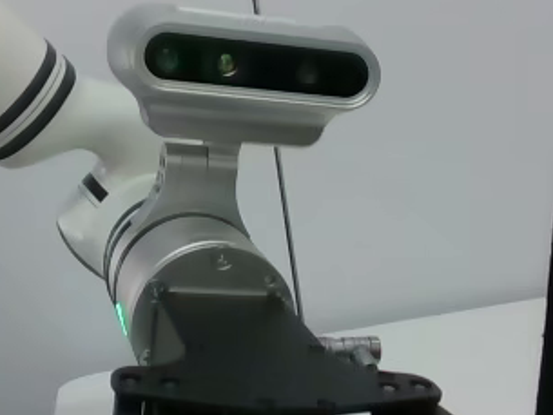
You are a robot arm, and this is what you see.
(1) Estimate the camera's range to the spot at pixel column 521, row 252. (in centimetres) Format: JSON
Solution: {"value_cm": 87.2}
(2) What's the camera's distance to the spot at pixel column 111, row 80? (in centimetres) Format: JSON
Solution: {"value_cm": 82.4}
(3) how far away is the spot at pixel column 445, row 234 from the camera in this shot
(in centimetres) Format: JSON
Solution: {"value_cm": 86.4}
